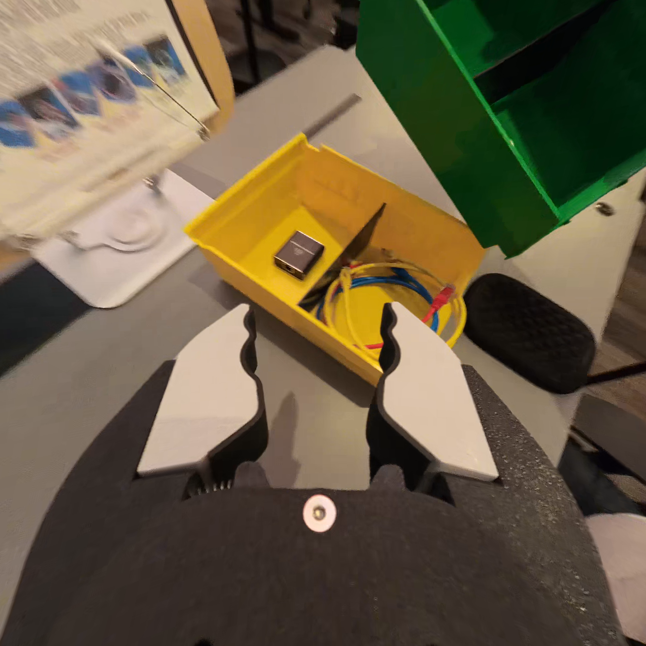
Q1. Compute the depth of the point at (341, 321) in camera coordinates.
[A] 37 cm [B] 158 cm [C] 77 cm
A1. [A] 37 cm

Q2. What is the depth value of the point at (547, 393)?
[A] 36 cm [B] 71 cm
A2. [A] 36 cm

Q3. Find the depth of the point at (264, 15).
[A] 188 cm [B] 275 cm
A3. [A] 188 cm

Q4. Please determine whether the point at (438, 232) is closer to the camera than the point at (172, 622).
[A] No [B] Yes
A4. [A] No

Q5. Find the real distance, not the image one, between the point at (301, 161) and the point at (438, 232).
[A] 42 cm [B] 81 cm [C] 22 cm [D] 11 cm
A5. [C] 22 cm

